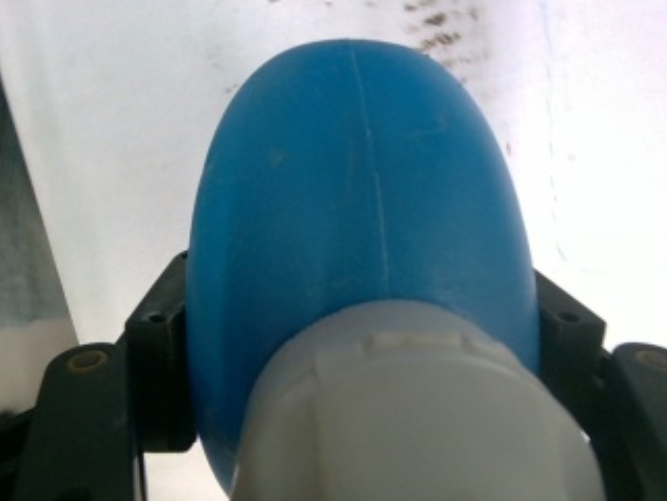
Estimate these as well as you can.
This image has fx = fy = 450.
The white cap seen at (x=415, y=416) — depth? Measure in inches.
The z-distance from the camera to the white cap seen at (x=415, y=416) is 1.9 inches.
What's the distance from my viewpoint to the point at (x=551, y=341)? Measure in inches.
Relative to the camera, the point at (x=551, y=341) sits at a depth of 3.3 inches.
At what distance from the camera does the point at (x=557, y=30) appear? Measure in inches.
Relative to the camera, the point at (x=557, y=30) sits at a depth of 10.2 inches.
Ranking the point at (x=201, y=136) and the point at (x=115, y=451) by distance from the camera, which comes out farther?
Comparing the point at (x=115, y=451) and the point at (x=201, y=136), the more distant object is the point at (x=201, y=136).
What's the camera depth reading for the point at (x=317, y=226)? Measure in inches.
Measured from the camera, the point at (x=317, y=226) is 2.8 inches away.
i need the depth for the point at (x=88, y=159)
Measure in inches.
In this image, the depth of the point at (x=88, y=159) is roughly 9.7 inches.
